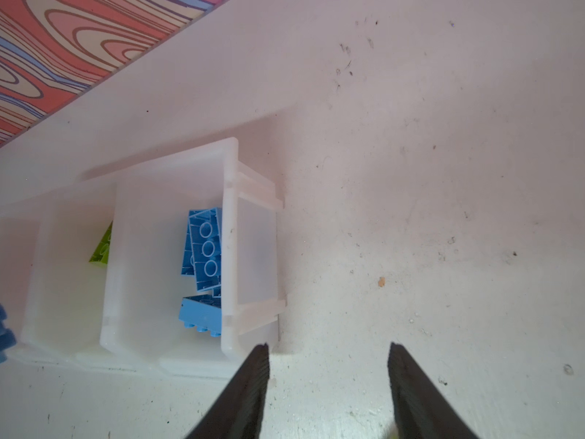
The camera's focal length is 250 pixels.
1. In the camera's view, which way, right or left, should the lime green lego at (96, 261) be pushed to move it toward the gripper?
right
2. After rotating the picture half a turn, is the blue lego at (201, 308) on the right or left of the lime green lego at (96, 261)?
left
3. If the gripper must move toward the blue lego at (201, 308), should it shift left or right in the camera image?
left
